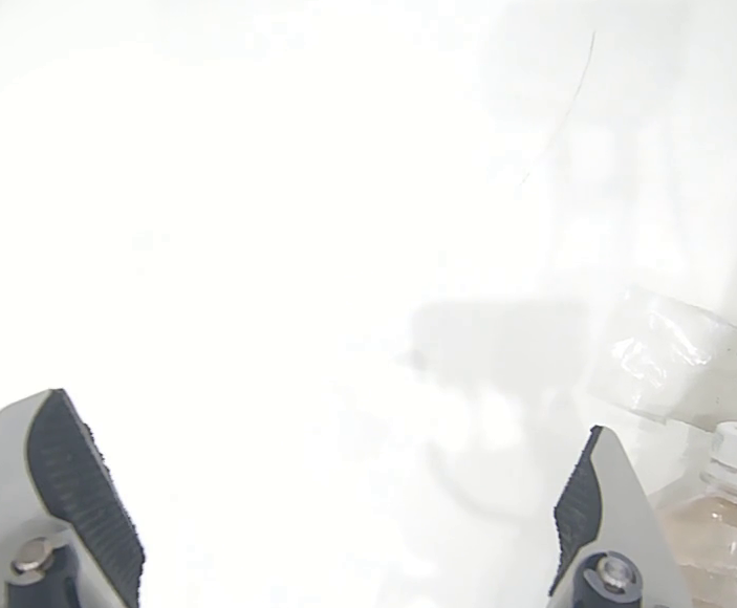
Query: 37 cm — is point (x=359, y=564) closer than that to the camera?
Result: yes
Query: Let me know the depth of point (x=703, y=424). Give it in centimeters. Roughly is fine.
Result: 21
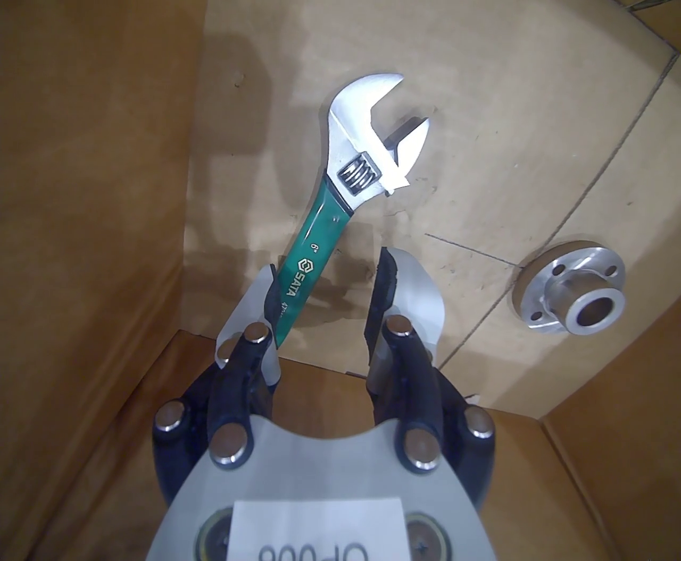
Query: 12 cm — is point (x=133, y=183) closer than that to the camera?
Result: yes
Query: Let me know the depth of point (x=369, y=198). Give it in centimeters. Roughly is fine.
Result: 11
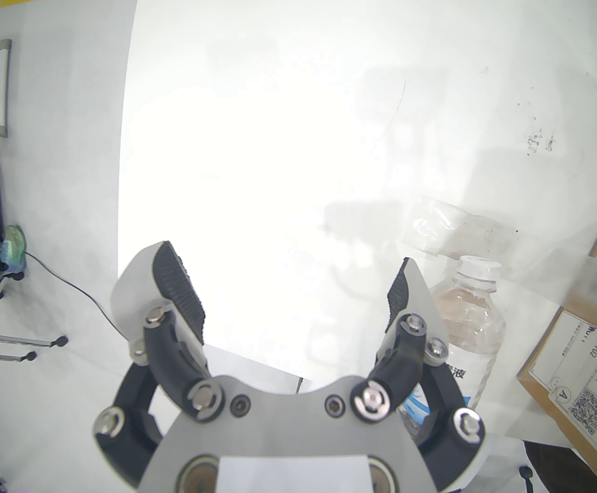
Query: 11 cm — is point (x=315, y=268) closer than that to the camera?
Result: no
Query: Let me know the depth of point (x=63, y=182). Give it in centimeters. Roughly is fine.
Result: 101
